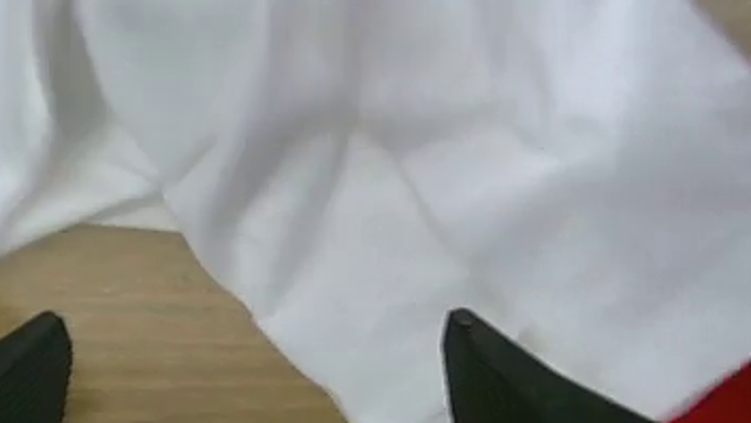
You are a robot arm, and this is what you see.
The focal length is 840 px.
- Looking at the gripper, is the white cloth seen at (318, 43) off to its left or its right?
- Right.
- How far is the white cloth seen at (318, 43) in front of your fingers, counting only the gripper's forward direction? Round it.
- 11 centimeters.
